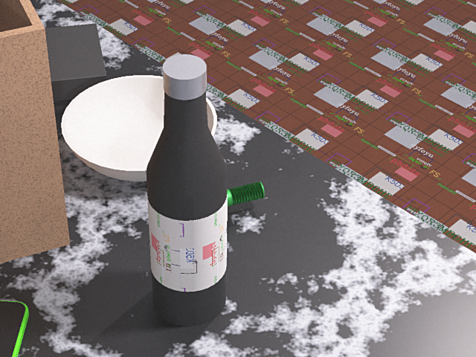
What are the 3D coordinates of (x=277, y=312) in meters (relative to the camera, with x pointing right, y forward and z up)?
(0.032, 0.908, -0.109)

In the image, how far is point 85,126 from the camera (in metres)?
1.057

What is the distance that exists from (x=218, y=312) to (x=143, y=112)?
0.262 m

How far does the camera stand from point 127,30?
2.776m

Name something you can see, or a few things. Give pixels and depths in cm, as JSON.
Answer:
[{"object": "bowl", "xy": [120, 125], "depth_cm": 107.9}]

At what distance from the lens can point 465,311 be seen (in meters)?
0.912

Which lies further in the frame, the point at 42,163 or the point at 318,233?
the point at 318,233

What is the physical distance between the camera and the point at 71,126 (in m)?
1.040

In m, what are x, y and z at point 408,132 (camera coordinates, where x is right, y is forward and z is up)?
(0.378, 2.487, 0.103)

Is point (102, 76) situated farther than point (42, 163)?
Yes

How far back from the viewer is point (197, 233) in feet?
2.726

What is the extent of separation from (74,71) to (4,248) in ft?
0.794

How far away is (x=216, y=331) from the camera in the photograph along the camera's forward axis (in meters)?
0.892

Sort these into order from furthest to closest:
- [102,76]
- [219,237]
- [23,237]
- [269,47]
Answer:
[269,47] → [102,76] → [23,237] → [219,237]

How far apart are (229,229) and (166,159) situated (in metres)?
0.196

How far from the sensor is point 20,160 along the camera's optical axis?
2.910 feet

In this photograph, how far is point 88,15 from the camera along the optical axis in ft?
9.275

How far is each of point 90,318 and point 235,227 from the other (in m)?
0.158
